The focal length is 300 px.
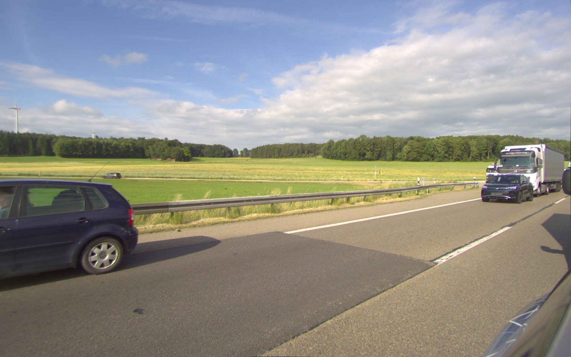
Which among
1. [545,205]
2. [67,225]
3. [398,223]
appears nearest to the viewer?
[67,225]

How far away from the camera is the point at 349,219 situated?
10.3 m

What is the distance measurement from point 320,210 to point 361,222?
3360mm

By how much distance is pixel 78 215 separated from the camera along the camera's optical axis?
436 cm

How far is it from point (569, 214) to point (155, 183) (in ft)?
208

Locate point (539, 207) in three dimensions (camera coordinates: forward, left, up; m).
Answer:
(14.13, -12.35, -1.47)

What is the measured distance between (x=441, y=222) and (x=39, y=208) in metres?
10.2

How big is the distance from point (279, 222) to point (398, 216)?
15.5 ft

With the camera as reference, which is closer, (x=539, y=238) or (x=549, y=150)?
(x=539, y=238)

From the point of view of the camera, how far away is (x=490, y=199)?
58.4ft

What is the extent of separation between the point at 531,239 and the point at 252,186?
4842 centimetres

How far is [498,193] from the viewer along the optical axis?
1700 centimetres

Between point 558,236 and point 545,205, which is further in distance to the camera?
point 545,205

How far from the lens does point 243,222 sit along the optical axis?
961cm

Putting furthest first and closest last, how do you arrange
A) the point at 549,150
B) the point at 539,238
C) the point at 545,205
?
the point at 549,150 > the point at 545,205 > the point at 539,238

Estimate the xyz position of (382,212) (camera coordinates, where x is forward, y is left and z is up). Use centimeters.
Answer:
(1217, -418, -149)

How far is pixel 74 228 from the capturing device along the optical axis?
4282 millimetres

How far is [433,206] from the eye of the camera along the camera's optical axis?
14.6 m

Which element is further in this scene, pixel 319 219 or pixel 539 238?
pixel 319 219

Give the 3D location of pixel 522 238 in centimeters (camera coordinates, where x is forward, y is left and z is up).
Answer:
(709, -580, -146)

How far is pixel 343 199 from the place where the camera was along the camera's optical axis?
49.8 ft

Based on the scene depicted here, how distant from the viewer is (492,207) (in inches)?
558

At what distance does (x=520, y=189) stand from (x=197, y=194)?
103 ft
